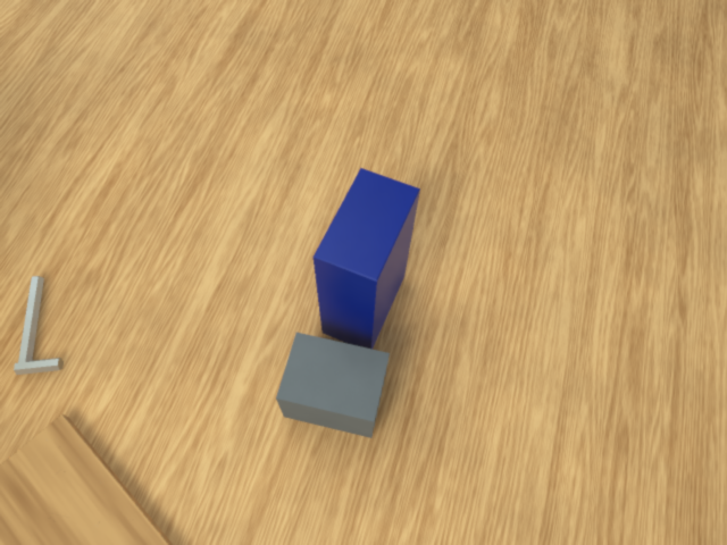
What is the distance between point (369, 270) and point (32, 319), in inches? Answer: 10.4
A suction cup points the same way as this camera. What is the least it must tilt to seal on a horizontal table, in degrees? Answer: 28
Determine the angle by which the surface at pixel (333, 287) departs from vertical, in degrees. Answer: 0
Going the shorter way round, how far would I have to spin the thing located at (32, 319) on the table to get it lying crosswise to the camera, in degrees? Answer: 83
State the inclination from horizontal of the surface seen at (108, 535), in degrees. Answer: 0
